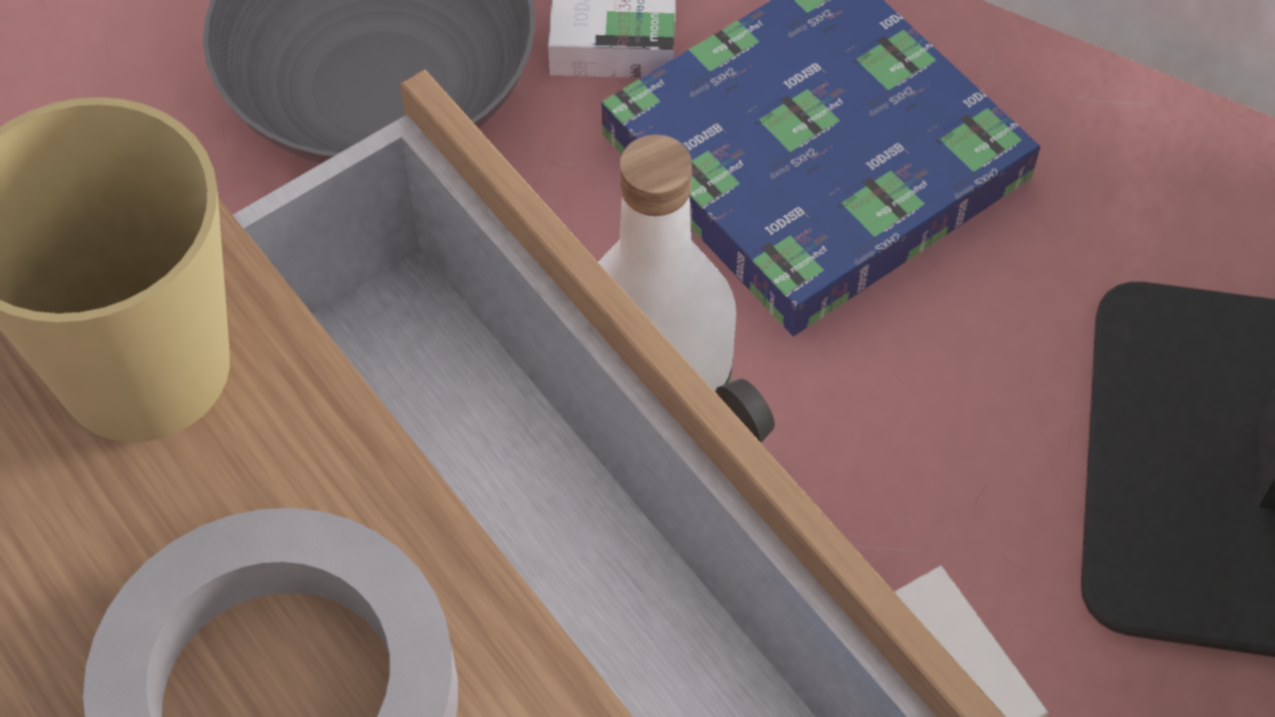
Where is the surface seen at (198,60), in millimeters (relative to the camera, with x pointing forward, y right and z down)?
(1272, -272, -185)

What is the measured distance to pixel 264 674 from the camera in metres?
0.666

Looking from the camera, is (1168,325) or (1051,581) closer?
(1051,581)

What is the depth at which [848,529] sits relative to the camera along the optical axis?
1.104 meters

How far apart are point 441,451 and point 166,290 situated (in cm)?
22.8

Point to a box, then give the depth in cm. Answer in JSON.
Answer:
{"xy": [824, 147], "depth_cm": 119.5}

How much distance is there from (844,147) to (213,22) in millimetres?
381

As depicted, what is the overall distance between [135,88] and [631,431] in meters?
0.602

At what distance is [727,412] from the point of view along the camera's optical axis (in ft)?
2.411

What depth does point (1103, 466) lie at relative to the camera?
111.2 cm

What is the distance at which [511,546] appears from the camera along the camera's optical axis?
818mm

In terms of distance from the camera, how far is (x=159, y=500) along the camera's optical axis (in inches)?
27.51

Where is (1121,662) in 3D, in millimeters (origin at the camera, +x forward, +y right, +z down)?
(1064, 251, 158)

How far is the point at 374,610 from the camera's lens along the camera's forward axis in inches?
25.67

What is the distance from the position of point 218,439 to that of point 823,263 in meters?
0.514

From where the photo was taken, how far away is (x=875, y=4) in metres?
1.252

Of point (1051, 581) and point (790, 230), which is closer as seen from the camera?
point (1051, 581)
